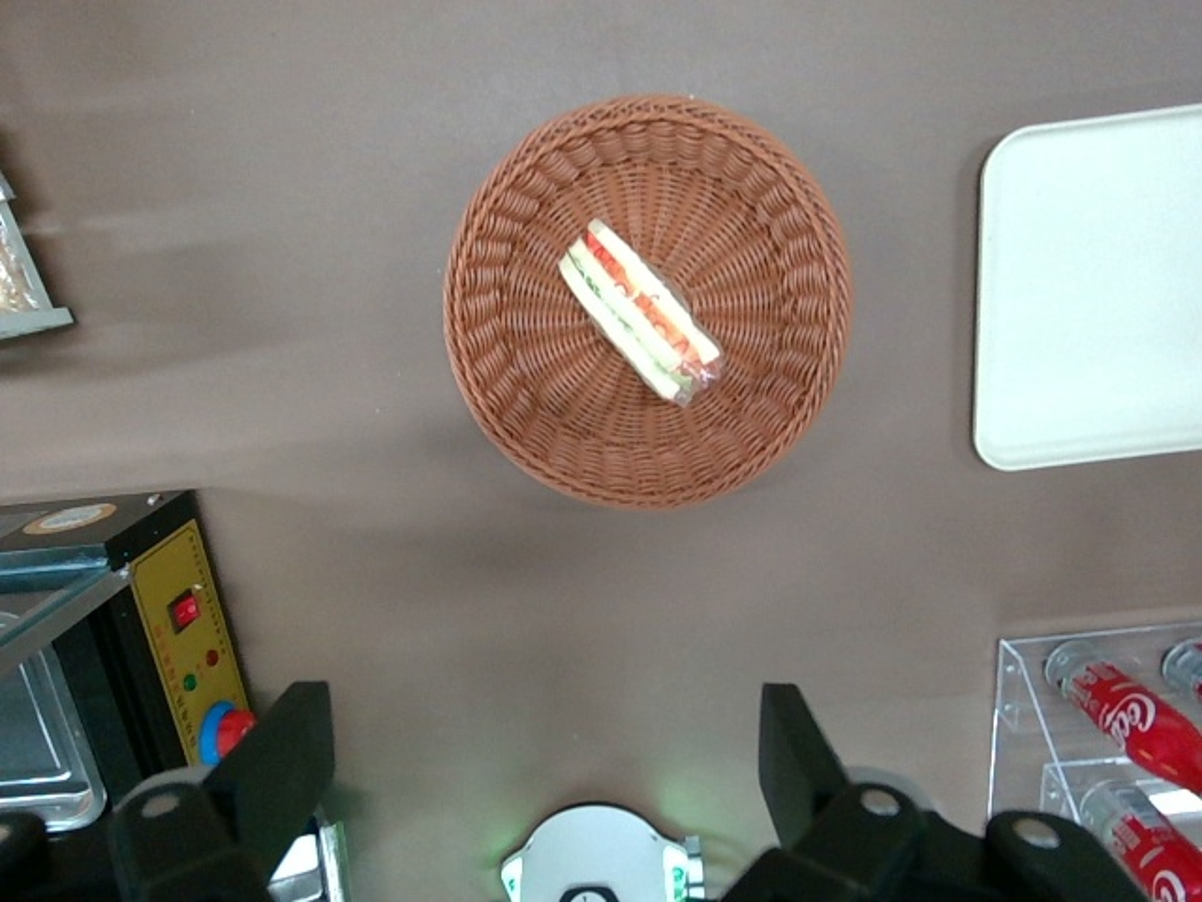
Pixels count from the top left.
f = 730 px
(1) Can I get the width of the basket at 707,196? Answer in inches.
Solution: around 11.4 inches
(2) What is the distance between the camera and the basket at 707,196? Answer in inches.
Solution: around 21.1 inches
